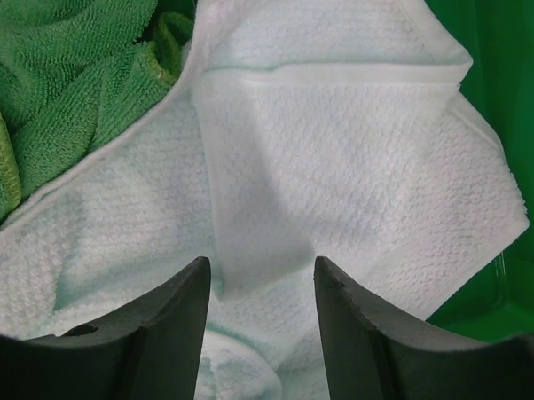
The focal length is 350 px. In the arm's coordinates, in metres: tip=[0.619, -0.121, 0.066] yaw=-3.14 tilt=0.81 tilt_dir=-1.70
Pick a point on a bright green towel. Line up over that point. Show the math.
Bright green towel: pixel (72, 79)
Spot straight below the gripper: (255, 252)
Offset right in the image ~ -0.073 m
Offset up in the image ~ 0.071 m
Image right, in the arm's axes = (cos(yaw), sin(yaw)) = (cos(-3.14), sin(-3.14)) = (-1.000, -0.002)
Image up, in the arm's axes = (-sin(yaw), cos(yaw)) = (0.002, -1.000)
Move = offset right * image right + offset up * image up = -0.073 * (-1.000, -0.002) + 0.071 * (0.002, -1.000) = (0.073, -0.071) m
New position = tip + move = (0.619, -0.121) + (0.073, -0.071) = (0.692, -0.192) m
Distance to move = sqrt(0.073**2 + (-0.071)**2) = 0.102 m
Lined up before moving (within 0.02 m)? 0.102 >= 0.02, so no
